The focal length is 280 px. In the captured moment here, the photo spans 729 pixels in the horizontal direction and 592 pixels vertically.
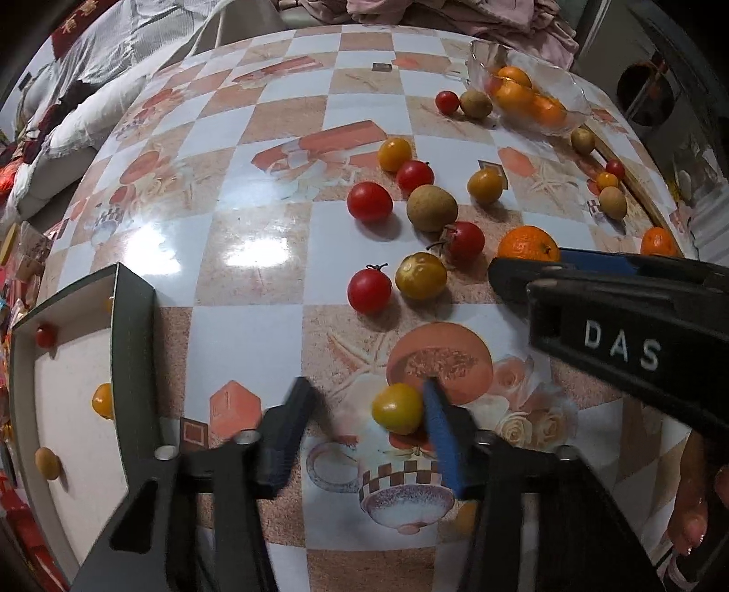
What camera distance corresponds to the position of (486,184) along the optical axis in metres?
0.139

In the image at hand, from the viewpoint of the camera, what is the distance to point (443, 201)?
0.425 feet

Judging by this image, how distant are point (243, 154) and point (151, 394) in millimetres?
170

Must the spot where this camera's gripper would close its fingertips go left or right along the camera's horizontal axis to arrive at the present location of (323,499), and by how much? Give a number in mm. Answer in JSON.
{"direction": "left", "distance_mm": 20}

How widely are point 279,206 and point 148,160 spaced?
17.3 centimetres

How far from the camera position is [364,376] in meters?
0.127

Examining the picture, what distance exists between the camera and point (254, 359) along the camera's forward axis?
128 millimetres

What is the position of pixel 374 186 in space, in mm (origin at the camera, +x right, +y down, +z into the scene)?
(4, -64, 135)

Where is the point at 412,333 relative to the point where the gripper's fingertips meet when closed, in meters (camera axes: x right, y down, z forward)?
(0.022, -0.024, 0.002)

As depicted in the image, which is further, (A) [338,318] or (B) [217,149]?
(B) [217,149]

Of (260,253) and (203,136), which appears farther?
(203,136)

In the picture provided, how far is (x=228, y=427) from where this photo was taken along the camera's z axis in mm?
118

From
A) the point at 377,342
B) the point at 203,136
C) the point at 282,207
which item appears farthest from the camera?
the point at 203,136

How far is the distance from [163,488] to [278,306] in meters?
0.101

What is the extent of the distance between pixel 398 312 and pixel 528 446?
9.9 cm

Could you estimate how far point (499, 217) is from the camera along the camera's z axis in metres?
0.152

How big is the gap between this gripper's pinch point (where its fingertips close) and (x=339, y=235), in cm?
7.8

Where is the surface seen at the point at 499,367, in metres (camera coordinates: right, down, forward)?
(0.066, 0.028, 0.128)

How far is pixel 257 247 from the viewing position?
14.5cm

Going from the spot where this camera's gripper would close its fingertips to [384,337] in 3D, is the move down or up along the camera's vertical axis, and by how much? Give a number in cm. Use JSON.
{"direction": "up", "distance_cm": 2.2}

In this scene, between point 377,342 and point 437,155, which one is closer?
point 377,342

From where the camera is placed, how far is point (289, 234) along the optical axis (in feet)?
0.483

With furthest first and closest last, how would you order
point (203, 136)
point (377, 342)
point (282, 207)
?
point (203, 136), point (282, 207), point (377, 342)

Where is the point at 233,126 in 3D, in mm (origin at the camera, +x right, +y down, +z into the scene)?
(-111, -154, 178)

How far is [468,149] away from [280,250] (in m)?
0.148

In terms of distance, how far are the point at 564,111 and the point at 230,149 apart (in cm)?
27.8

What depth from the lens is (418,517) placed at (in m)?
0.107
